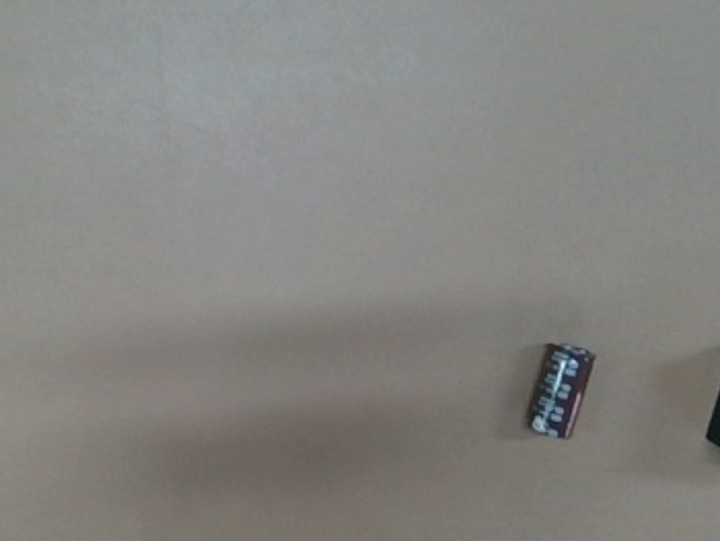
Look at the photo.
The z-distance from the camera to the point at (523, 235) is 56.6 cm.
The distance from the camera to the point at (305, 286) is 55.0 cm.
The point at (502, 315) is at a depth of 57.1 cm.
The scene depth at the point at (593, 377) is 58.5 cm.
A straight line from the point at (270, 46) to the point at (387, 103) would be 8.7 cm long.
Measured in 3D, the distance from the point at (523, 235) to the point at (542, 256) is 2.0 cm.
The camera is separated from the point at (270, 46) by 52.8 cm.
